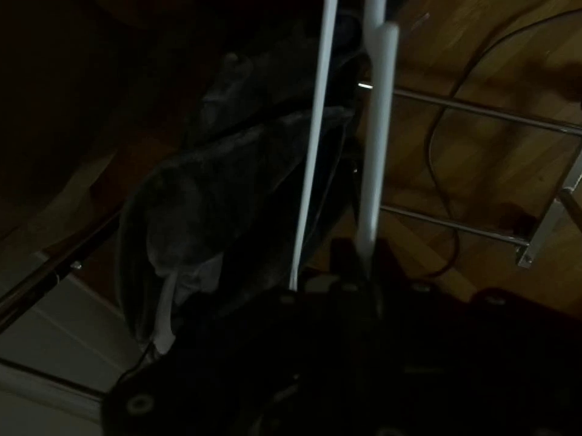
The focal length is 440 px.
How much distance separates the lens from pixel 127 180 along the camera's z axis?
1.246 metres

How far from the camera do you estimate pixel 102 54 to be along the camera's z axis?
2.256ft

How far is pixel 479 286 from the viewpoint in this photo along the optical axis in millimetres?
1172

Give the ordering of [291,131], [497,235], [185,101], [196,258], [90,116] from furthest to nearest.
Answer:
[185,101] > [497,235] > [90,116] > [291,131] > [196,258]

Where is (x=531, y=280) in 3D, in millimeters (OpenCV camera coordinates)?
(601, 156, 1133)

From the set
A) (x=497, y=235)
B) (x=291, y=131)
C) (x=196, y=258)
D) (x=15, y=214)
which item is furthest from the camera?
(x=497, y=235)

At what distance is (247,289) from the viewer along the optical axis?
1.876ft

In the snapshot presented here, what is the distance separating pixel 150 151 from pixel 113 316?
589mm

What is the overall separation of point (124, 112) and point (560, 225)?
1.007m

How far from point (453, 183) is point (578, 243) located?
0.322 metres

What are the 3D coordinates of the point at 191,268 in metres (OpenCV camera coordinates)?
(-0.090, 0.045, 0.396)

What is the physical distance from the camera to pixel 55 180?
856mm

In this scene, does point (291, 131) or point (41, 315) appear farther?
point (41, 315)

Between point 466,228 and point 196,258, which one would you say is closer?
point 196,258

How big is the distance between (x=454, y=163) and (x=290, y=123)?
0.673 meters

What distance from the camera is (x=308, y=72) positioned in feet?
1.810

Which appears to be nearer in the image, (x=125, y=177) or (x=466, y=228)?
(x=466, y=228)

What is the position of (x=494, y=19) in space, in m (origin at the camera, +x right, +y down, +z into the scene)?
(0.406, -0.399, 0.905)

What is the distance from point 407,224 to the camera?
3.727ft

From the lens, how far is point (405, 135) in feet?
3.420

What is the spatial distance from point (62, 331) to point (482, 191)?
1215 millimetres

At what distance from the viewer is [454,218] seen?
111.0cm

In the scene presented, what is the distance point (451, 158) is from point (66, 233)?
3.427ft
